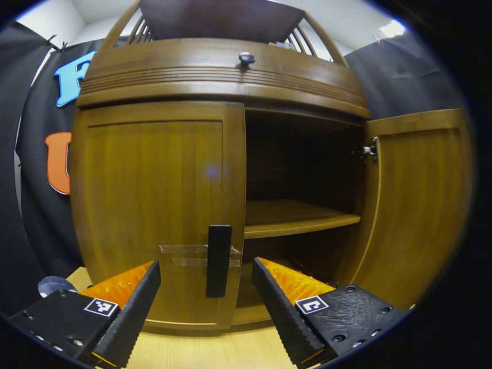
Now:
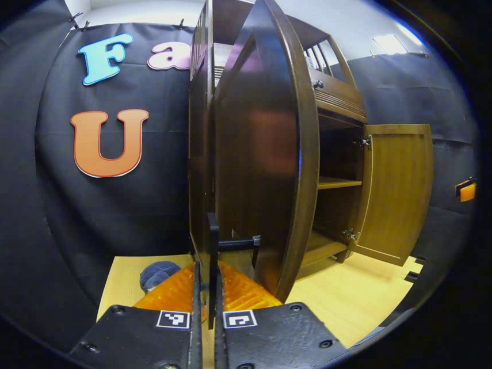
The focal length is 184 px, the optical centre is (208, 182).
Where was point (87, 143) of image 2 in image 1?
[57, 161]
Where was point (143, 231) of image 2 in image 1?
hidden
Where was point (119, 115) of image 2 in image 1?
hidden
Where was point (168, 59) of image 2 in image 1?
hidden
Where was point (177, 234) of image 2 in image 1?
hidden
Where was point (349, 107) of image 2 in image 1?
[323, 92]
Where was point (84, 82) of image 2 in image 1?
[57, 103]
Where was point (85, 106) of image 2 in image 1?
[57, 127]
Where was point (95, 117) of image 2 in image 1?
[63, 137]
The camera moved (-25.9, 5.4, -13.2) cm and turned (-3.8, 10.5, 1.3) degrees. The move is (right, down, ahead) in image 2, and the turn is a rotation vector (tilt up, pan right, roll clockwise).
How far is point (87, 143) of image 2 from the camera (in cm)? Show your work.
Match in image 1: (57, 161)
Lens distortion: too large to triangulate
Depth ≈ 56.1 cm
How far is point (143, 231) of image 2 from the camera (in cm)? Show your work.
Match in image 1: hidden, so can't triangulate
Depth ≈ 69.1 cm
